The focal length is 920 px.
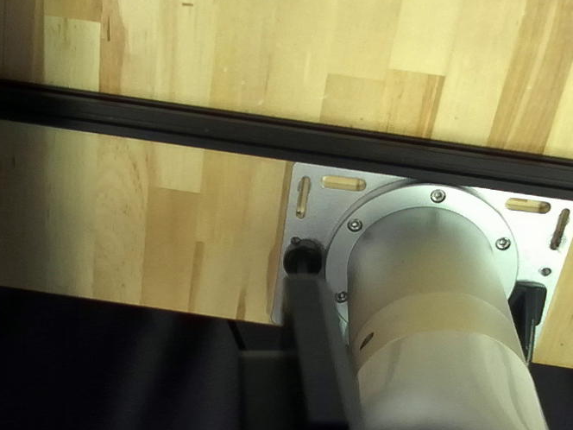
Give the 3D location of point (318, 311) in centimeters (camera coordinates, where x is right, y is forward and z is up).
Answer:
(0.4, 12.9, -1.4)

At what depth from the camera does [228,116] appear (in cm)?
58.9

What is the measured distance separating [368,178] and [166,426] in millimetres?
389

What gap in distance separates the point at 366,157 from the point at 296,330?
0.468m

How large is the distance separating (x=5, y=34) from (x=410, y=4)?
0.247 metres

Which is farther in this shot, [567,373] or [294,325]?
[567,373]

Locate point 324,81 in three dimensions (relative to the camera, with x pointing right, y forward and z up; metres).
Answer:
(0.022, 0.580, 0.081)

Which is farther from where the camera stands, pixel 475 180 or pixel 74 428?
pixel 74 428

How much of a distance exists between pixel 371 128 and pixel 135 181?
0.159 m

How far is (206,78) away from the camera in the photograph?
1.909 feet

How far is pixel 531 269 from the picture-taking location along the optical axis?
631 mm

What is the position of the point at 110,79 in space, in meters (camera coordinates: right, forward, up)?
(-0.112, 0.584, 0.085)

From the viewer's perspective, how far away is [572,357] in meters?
0.667

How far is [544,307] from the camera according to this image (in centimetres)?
64.2

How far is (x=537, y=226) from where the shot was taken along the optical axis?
2.024 ft

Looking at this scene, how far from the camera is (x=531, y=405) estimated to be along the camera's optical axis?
41.4 centimetres

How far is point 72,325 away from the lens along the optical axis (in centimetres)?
94.6

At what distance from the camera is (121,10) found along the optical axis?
0.565m

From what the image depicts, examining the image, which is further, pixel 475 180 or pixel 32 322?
pixel 32 322

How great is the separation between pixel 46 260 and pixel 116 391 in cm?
28.2

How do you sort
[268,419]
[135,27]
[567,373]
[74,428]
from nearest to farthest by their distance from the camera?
[268,419] → [135,27] → [74,428] → [567,373]

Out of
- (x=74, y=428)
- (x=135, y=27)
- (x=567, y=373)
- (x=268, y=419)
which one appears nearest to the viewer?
(x=268, y=419)

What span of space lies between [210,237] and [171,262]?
3.6cm
